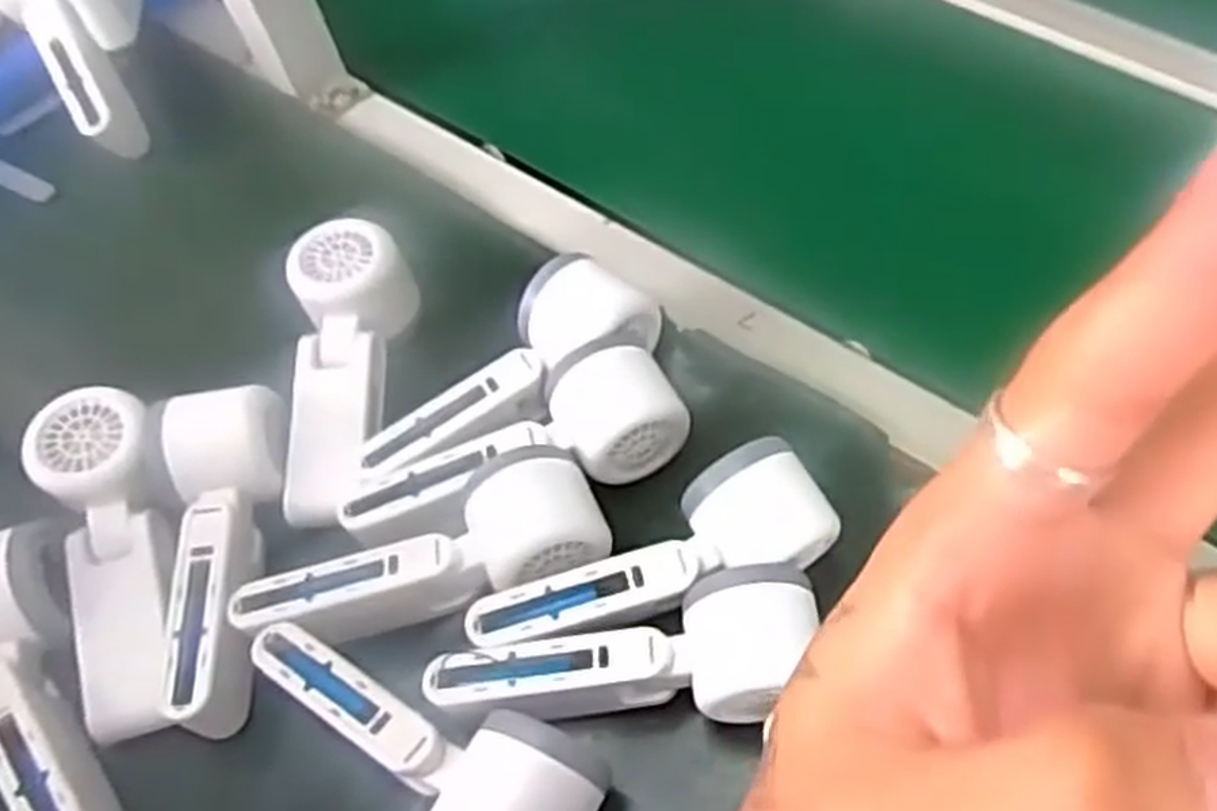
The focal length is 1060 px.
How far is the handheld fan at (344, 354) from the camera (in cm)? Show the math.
Endpoints: (336, 219), (332, 527)
Physical span ≈ 16.4 cm
Span in the image = √((336 − 332)² + (527 − 219)²) = 308 px
Distance from the camera = focal length × physical span / span in the image = 1060 × 16.4 / 308 = 56.4 cm
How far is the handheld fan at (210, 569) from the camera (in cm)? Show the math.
Endpoints: (224, 389), (224, 740)
Physical span ≈ 16.4 cm
Span in the image = 740 − 389 = 351 px
Distance from the camera = focal length × physical span / span in the image = 1060 × 16.4 / 351 = 49.5 cm
